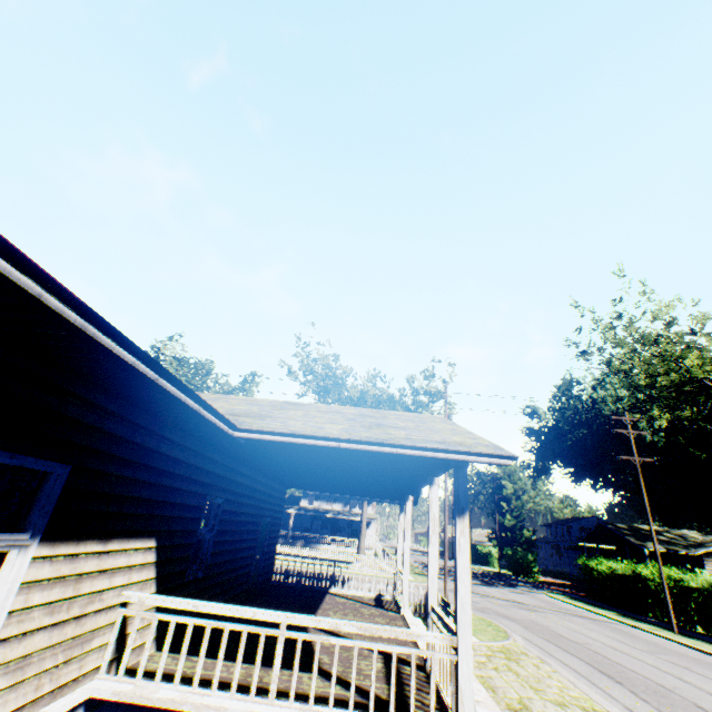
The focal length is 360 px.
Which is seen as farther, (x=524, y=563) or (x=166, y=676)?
(x=524, y=563)

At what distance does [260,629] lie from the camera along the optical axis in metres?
4.98

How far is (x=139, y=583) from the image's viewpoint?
18.3 ft

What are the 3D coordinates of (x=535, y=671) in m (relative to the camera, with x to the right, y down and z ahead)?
(5.29, 9.28, 10.48)

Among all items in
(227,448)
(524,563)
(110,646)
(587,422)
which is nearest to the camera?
(110,646)

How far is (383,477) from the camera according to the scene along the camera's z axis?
9148 millimetres

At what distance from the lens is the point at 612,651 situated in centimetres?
1388

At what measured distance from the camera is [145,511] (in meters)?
5.55

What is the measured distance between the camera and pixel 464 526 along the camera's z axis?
5.43 metres

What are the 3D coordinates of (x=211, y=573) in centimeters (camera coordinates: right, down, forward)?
(-334, 505, 826)

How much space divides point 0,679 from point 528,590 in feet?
122

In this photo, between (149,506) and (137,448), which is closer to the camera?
(137,448)

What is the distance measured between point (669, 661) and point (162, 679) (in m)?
18.0

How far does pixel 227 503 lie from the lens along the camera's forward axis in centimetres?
882

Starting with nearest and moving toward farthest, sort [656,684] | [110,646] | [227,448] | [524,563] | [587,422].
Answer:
[110,646] < [227,448] < [656,684] < [524,563] < [587,422]

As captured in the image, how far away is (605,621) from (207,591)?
929 inches

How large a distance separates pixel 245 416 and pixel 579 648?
53.4ft

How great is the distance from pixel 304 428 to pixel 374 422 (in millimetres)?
2367

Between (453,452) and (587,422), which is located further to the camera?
(587,422)

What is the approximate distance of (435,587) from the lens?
23.6ft

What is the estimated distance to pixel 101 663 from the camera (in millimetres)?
4879

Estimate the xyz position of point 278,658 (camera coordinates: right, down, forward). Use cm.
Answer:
(-105, 411, 484)

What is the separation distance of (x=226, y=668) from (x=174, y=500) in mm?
2814
